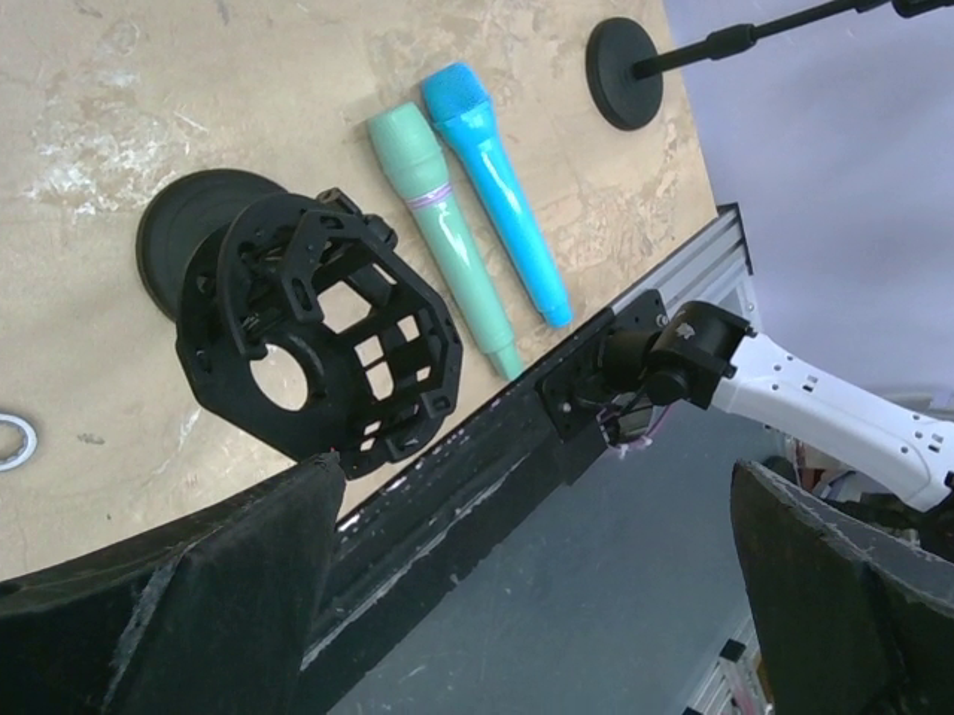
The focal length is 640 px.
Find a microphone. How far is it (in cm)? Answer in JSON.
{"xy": [458, 103], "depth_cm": 47.7}
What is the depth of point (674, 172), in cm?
74.5
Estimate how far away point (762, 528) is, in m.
0.122
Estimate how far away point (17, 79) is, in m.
0.331
